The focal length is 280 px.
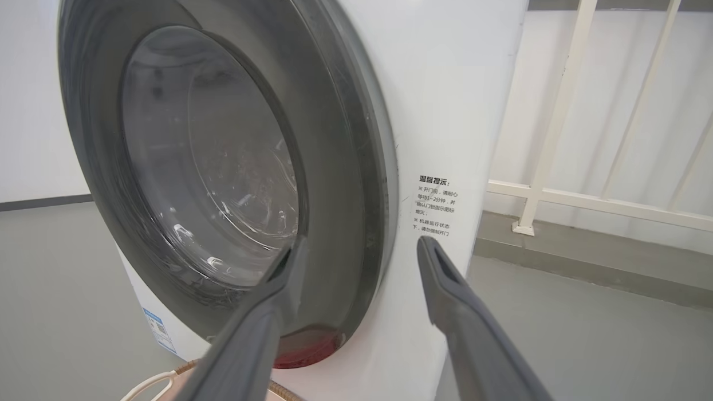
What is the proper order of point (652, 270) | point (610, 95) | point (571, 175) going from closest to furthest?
1. point (652, 270)
2. point (610, 95)
3. point (571, 175)

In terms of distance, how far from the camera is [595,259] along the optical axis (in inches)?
32.87

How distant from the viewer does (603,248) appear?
2.901 feet

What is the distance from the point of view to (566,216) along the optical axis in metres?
1.015

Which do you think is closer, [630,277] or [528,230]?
[630,277]

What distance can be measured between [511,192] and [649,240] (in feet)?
1.645

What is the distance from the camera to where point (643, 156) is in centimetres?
89.3

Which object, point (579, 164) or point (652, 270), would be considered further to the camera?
point (579, 164)

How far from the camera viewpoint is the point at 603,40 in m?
0.843

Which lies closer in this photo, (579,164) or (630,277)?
(630,277)

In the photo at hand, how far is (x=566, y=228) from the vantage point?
1.010m

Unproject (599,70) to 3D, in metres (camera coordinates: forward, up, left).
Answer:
(0.869, 0.397, -0.742)

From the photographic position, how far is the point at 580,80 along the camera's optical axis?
0.918 m

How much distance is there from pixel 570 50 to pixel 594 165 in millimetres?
370

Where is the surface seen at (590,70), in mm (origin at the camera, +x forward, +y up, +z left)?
(887, 406, -727)

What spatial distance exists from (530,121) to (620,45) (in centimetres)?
30.1

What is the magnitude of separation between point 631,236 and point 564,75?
0.620 m

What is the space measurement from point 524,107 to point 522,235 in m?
0.447

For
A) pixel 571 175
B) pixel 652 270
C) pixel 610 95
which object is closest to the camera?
pixel 652 270

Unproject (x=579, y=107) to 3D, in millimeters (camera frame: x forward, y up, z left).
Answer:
(929, 301, -724)

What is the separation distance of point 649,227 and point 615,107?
1.516 ft

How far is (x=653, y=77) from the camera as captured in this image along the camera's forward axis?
81.5 centimetres

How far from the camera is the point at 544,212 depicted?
1.090m
